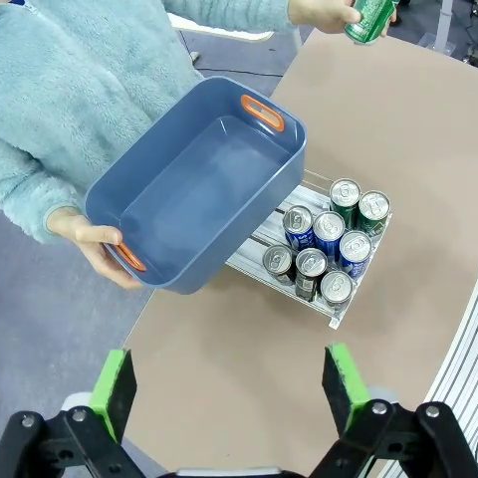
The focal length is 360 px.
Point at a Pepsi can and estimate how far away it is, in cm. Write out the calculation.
Pixel: (298, 218)
Endpoints: (284, 229), (312, 226)
Apparent span = √((312 − 284)² + (229 − 226)²) = 28 px
True span ≈ 4.6 cm
Distance from the camera = focal length × true span / apparent span = 360 × 4.6 / 28 = 59.1 cm
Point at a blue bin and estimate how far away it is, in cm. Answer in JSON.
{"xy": [198, 183], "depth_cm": 59.0}
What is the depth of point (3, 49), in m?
0.422
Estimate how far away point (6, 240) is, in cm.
222.2
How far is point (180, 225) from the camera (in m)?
0.573
